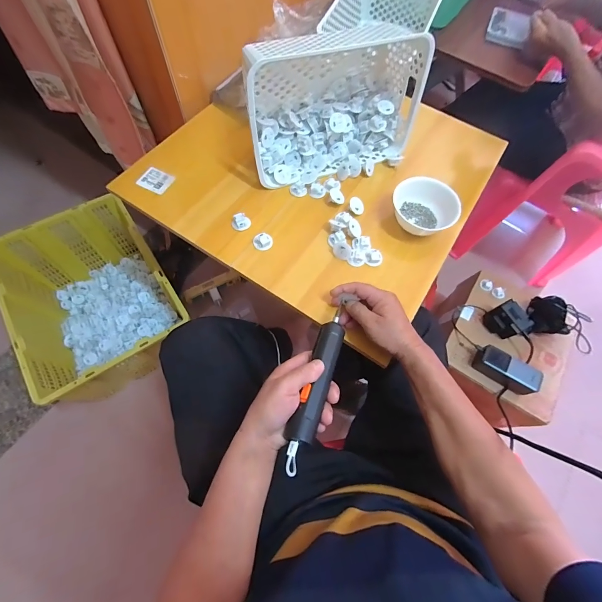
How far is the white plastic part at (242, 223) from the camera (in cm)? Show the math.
Edges: (231, 222), (251, 222)
Actual size parallel to the image plane ~ 3.5 cm
Apparent size = 251 - 231 = 20 px
Focal length ~ 310 px
Depth = focal length * actual size / apparent size = 310 * 3.5 / 20 = 54.2 cm
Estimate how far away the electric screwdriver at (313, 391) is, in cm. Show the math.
Edges: (342, 303), (287, 474)
Actual size parallel to the image plane ~ 23.4 cm
Apparent size = sqrt((342 - 287)**2 + (474 - 303)**2) = 180 px
Depth = focal length * actual size / apparent size = 310 * 23.4 / 180 = 40.3 cm
